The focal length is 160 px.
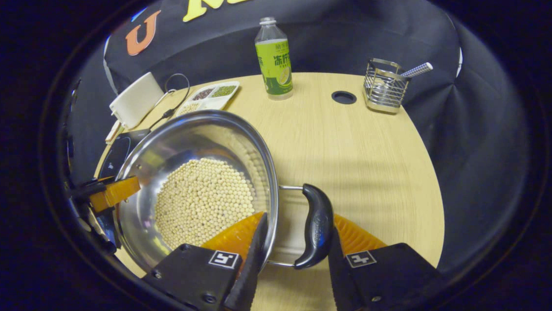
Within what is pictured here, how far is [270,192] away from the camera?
0.407 ft

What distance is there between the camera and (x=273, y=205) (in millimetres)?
115

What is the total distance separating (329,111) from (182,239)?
14.09 inches

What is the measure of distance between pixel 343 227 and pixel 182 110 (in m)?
0.46

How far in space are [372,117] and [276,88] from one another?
0.678ft

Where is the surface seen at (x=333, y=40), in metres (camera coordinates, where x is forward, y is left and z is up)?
(0.364, -0.177, 0.439)

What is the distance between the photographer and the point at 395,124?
23.5cm

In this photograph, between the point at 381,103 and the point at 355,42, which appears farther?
the point at 355,42

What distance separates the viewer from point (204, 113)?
201mm

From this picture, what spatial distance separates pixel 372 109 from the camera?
268 millimetres

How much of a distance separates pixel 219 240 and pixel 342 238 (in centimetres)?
8.6

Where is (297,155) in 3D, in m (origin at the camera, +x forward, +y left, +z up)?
(0.232, -0.031, 0.000)

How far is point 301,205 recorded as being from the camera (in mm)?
184

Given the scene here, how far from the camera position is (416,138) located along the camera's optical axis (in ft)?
0.67

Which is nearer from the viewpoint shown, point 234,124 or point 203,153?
point 234,124

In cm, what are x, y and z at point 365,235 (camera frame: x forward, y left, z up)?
(8.5, -6.2, -6.6)

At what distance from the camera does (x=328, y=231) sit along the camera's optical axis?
3.83 inches

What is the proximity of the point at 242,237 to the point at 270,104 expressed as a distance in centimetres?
30.3

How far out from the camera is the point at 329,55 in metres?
0.42

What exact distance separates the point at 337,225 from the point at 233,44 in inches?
25.60

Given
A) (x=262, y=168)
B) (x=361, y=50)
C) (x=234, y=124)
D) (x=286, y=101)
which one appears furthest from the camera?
(x=361, y=50)

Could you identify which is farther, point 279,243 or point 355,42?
point 355,42

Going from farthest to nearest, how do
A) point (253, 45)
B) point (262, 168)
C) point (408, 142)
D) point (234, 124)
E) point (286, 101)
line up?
point (253, 45), point (286, 101), point (408, 142), point (234, 124), point (262, 168)
